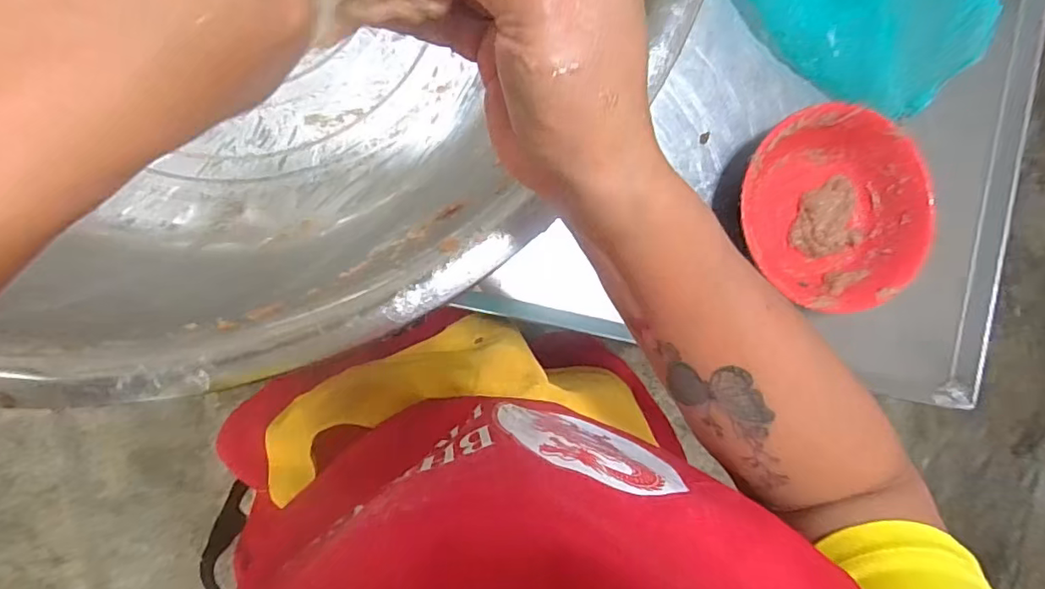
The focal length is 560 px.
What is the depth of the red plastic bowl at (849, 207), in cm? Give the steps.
Endpoints: (837, 101), (837, 314)
Real size: about 18.7 cm
Size in pixels = 314 - 101 = 213 px
Distance from the camera = focal length * real size / size in pixels = 560 * 18.7 / 213 = 49.2 cm
